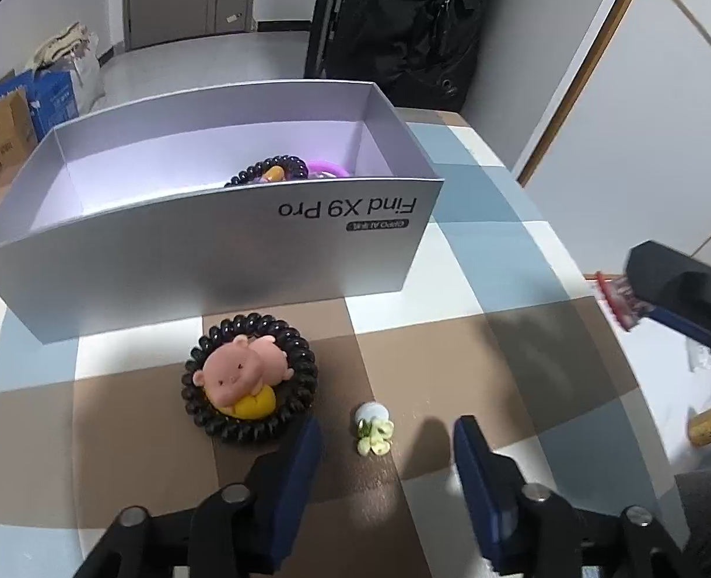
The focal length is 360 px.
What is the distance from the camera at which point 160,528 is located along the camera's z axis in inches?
2.41

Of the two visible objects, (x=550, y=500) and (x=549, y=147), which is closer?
(x=550, y=500)

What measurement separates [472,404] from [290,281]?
0.088 metres

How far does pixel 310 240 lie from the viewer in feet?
0.412

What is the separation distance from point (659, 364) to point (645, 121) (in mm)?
762

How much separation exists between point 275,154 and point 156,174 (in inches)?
2.75

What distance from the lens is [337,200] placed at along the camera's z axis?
11.4 centimetres

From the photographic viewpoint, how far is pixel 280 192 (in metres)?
0.105

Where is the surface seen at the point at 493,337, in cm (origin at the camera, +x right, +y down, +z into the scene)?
(6.3, 2.1, 15.6)

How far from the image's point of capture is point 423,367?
14.2cm

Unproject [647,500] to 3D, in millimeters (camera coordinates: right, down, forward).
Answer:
(143, 99, 108)

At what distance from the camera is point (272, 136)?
0.182 metres

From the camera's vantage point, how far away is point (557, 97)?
0.984ft

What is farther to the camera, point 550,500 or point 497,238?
point 497,238

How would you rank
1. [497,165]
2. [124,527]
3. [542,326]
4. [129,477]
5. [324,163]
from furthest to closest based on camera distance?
[497,165]
[324,163]
[542,326]
[129,477]
[124,527]

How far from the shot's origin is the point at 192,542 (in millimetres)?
53

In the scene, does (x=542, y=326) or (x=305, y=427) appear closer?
(x=305, y=427)

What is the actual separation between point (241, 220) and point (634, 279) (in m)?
0.122

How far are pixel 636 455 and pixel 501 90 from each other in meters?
0.423

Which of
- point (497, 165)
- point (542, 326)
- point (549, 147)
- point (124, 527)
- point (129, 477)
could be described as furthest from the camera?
point (549, 147)

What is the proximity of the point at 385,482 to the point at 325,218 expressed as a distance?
0.093 metres

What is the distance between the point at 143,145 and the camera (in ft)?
0.526

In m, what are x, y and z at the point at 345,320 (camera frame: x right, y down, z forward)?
(-0.004, 0.013, 0.152)
